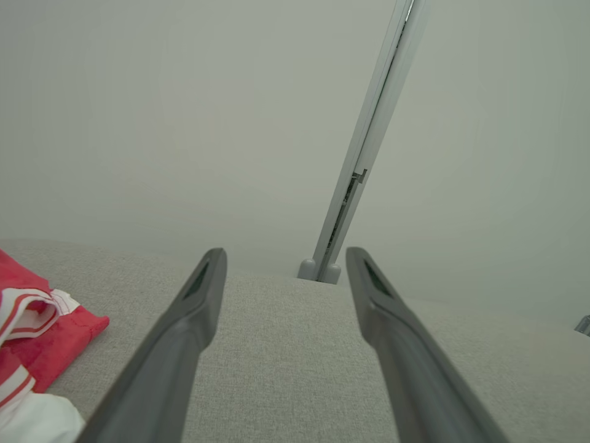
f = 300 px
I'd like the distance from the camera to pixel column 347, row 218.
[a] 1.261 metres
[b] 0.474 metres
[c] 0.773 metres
c
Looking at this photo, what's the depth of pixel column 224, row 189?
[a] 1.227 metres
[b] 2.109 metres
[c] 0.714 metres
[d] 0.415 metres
c
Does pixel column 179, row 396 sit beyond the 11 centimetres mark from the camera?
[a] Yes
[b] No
b
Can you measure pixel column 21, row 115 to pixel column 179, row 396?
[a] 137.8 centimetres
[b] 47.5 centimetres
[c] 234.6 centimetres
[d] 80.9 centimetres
d
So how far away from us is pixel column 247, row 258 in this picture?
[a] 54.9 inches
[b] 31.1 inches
b
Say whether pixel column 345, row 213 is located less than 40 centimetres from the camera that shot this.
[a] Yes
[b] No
b
